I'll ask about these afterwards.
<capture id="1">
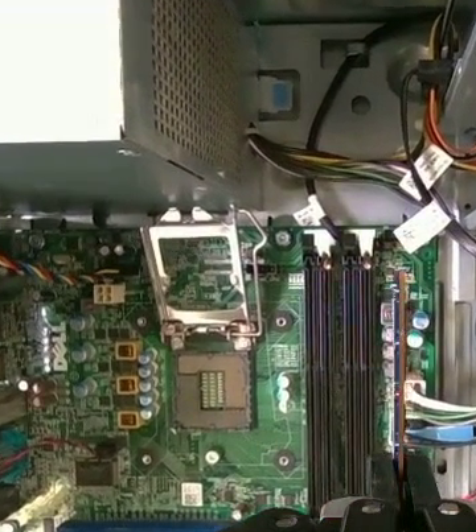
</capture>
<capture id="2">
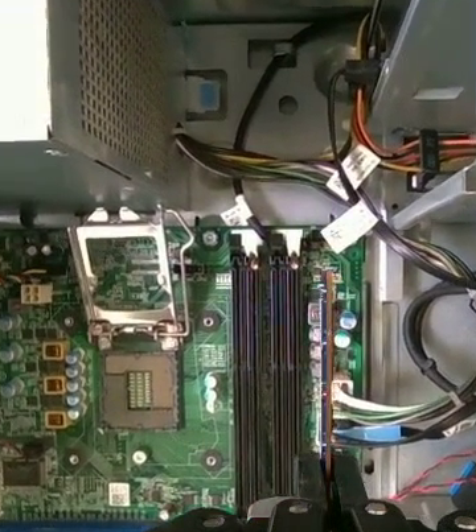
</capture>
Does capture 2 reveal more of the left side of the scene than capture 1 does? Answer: no
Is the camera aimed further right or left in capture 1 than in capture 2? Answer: left
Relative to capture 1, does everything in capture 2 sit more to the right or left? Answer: left
